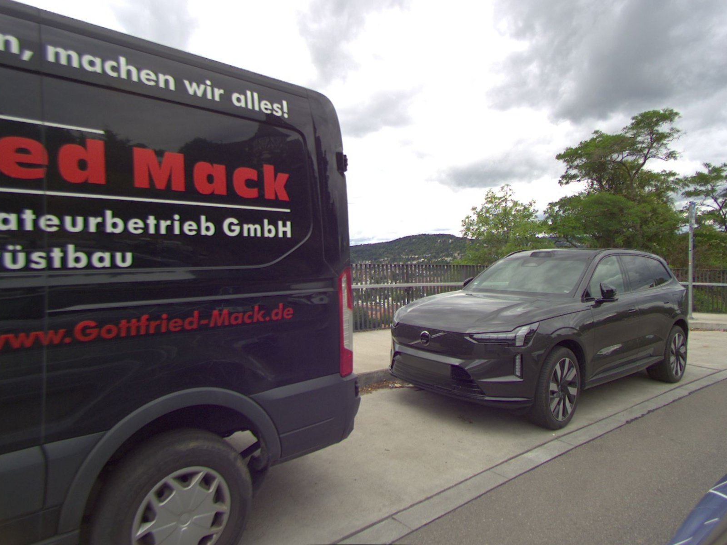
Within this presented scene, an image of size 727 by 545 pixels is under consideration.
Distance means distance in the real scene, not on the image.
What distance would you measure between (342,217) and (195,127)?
3.00 ft

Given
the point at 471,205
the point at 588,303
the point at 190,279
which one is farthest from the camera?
the point at 471,205

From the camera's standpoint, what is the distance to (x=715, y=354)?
26.2ft

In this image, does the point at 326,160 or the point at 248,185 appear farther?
the point at 326,160

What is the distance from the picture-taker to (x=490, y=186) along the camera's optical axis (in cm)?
2291

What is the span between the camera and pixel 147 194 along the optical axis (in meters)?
1.86

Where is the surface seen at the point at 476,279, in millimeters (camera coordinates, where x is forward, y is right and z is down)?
(5953, 1491, 91)

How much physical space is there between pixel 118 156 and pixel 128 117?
183 millimetres

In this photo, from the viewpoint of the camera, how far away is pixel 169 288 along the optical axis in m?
1.95

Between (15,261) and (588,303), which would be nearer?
(15,261)

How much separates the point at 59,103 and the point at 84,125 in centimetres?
12

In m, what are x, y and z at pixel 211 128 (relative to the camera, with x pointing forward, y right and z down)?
(2.14, -0.73, -0.66)

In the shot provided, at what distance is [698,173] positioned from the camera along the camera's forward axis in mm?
26583

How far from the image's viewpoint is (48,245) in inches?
64.3

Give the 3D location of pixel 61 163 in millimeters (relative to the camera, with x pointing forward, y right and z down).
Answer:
(1715, -1155, -402)

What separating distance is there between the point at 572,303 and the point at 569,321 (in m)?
0.51

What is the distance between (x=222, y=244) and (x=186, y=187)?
29 centimetres

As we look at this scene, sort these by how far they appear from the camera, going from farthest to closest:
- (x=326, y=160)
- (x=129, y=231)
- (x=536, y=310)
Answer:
1. (x=536, y=310)
2. (x=326, y=160)
3. (x=129, y=231)

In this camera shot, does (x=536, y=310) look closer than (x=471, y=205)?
Yes

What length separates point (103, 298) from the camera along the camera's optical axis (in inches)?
70.5

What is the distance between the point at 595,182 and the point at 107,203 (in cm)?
2643

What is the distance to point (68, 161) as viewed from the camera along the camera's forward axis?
1.74m

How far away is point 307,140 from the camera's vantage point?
244 centimetres
